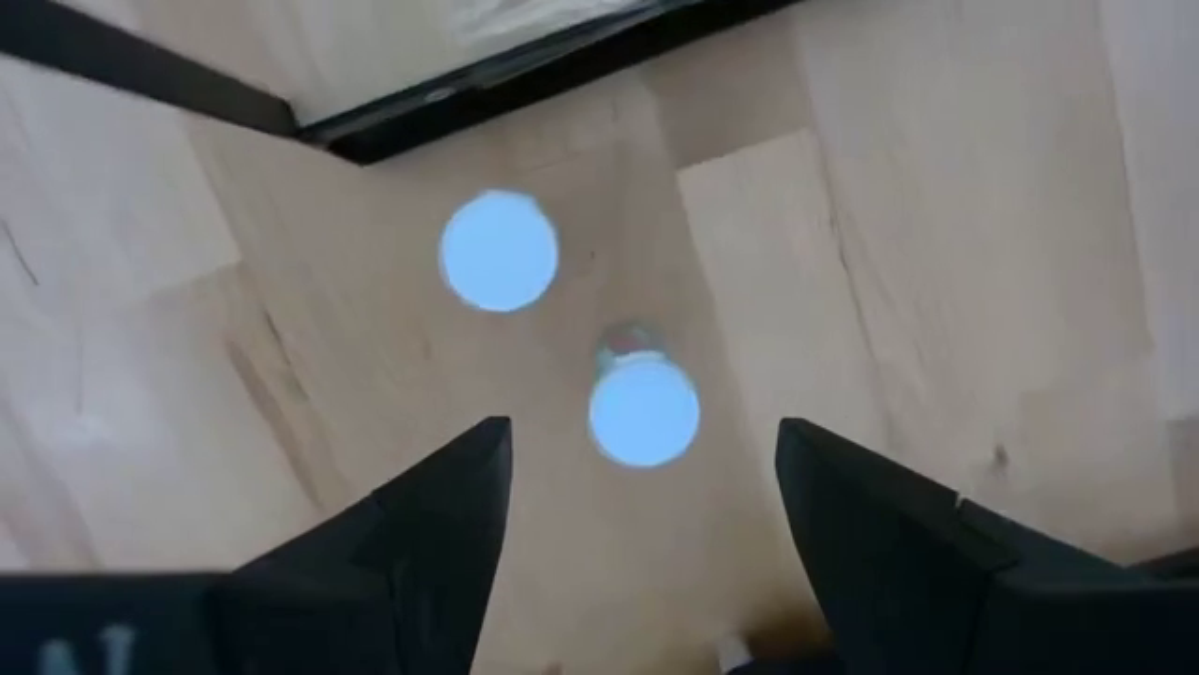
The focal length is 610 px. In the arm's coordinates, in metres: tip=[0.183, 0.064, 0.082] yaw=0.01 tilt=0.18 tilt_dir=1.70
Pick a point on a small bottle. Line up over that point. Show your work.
Small bottle: at (645, 413)
Where the gripper would land: (647, 389)
Offset right in the picture ≈ 0.000 m
Offset up in the picture ≈ -0.005 m
Picture right, in the arm's axes = (cos(yaw), sin(yaw)) = (cos(0.01), sin(0.01)) = (1.000, 0.010)
Picture up, in the arm's axes = (-sin(yaw), cos(yaw)) = (-0.010, 1.000)
Move = offset right × picture right + offset up × picture up = 0.000 × (1.000, 0.010) + (-0.005) × (-0.010, 1.000) = (0.000, -0.005) m
Goal = tip + move = (0.183, 0.064) + (0.000, -0.005) = (0.183, 0.059) m
Length of the move = √(0.000² + (-0.005)²) = 0.005 m
Lined up to begin with (within 0.02 m)? 0.005 < 0.02, so yes
